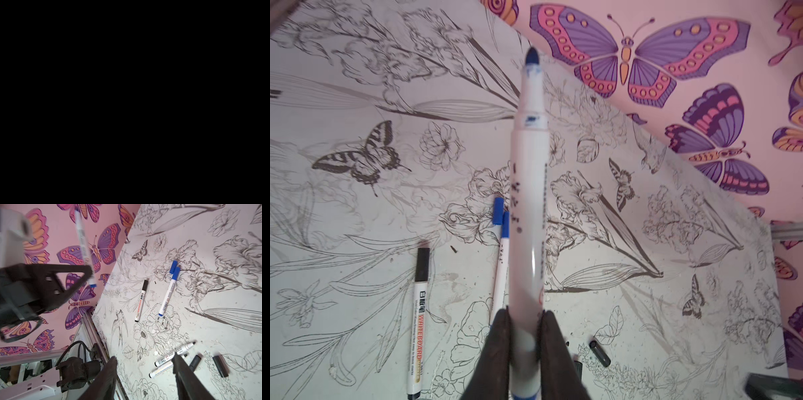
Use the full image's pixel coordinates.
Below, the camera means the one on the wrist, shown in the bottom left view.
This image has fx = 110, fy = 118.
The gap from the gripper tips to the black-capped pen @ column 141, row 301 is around 28.2 centimetres.
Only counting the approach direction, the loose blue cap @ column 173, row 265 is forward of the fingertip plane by 25.9 centimetres.
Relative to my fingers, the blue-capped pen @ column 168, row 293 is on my right.
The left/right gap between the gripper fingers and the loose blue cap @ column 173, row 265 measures 8.5 centimetres right.
